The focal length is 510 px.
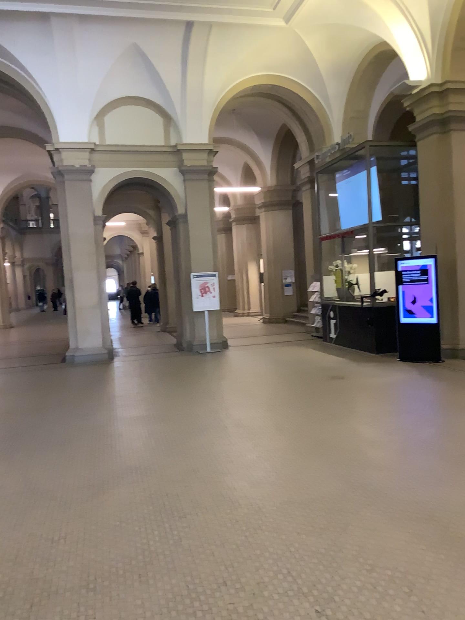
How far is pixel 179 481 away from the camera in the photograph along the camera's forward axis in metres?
4.07

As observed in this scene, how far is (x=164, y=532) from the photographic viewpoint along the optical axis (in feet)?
10.7

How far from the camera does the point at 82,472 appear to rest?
173 inches

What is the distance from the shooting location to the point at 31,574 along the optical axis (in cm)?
288

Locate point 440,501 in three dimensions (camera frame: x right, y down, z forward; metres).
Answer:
(1.42, 1.34, 3.48)

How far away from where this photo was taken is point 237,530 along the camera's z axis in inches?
128

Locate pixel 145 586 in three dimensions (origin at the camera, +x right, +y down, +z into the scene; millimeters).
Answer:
(-455, 1494, 2709)

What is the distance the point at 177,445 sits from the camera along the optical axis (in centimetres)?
493

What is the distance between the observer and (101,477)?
426 centimetres

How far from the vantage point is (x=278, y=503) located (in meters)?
3.58

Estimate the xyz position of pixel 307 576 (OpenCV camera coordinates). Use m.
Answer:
(0.40, 1.44, 2.70)

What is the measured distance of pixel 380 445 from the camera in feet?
15.0

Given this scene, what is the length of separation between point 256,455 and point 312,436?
0.68 metres

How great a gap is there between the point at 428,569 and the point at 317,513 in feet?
2.76
